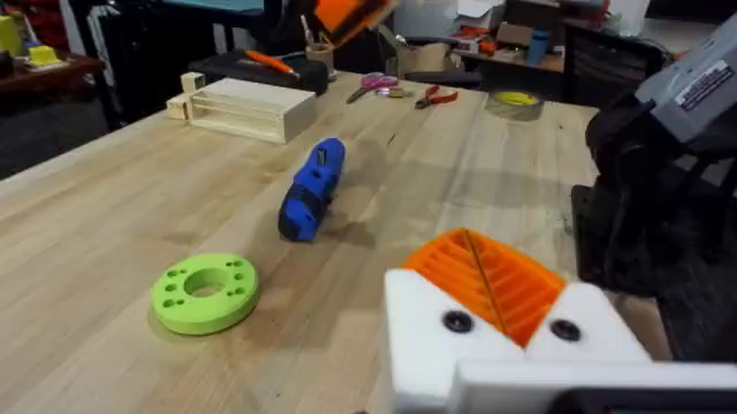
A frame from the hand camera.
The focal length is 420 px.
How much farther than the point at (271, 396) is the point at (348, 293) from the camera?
about 89 millimetres
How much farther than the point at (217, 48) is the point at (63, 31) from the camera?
about 690 millimetres
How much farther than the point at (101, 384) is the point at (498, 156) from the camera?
about 348 millimetres
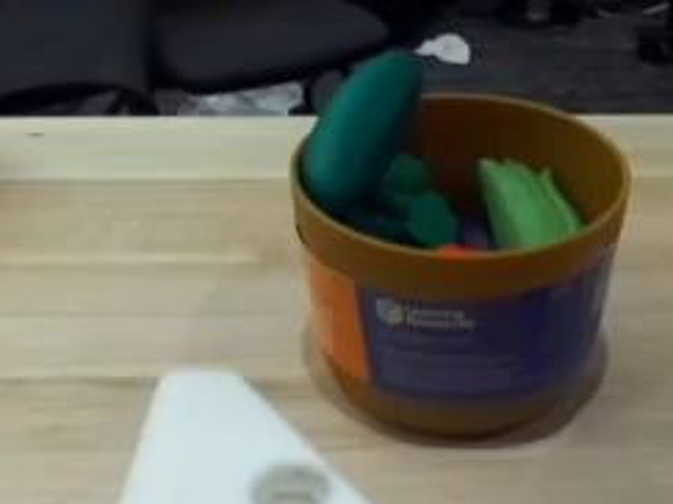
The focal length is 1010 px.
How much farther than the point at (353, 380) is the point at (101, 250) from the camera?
about 118 millimetres
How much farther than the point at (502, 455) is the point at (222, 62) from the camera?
about 1544 millimetres
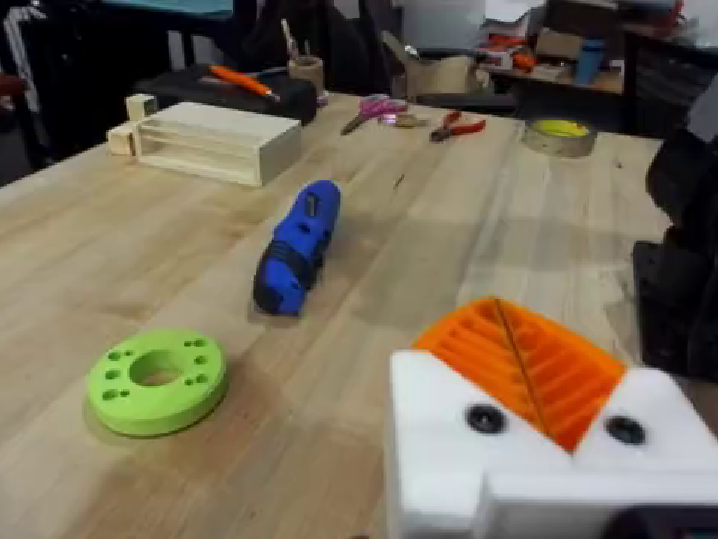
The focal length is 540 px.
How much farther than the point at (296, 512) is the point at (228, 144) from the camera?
about 363 millimetres
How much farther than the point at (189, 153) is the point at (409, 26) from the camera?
about 1220 millimetres
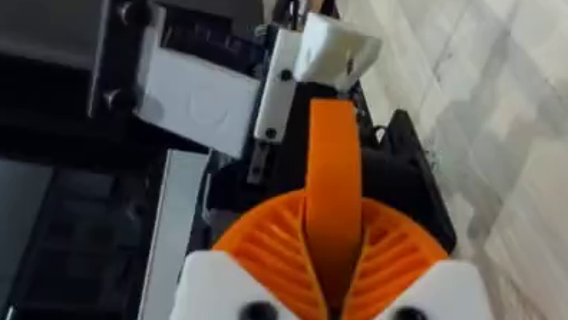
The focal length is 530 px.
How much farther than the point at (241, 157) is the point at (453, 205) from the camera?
about 84 millimetres
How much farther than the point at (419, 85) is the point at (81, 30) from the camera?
about 2612 millimetres
